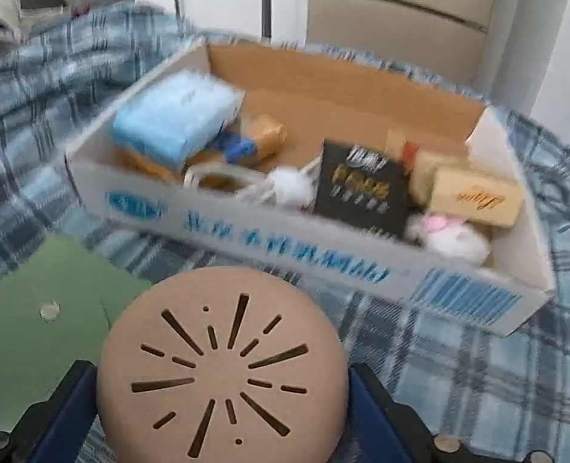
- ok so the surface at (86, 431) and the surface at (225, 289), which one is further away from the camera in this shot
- Probably the surface at (225, 289).
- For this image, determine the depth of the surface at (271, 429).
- The depth is 8.8 centimeters.
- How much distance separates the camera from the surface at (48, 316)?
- Maybe 13.4 centimeters.
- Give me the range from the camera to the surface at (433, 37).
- Around 89.9 centimeters.
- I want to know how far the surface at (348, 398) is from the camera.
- Its depth is about 10.8 centimeters.
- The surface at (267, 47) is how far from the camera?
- 27.4 centimeters from the camera.
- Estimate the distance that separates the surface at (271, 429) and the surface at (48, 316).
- Roughly 11.1 centimeters in a straight line.
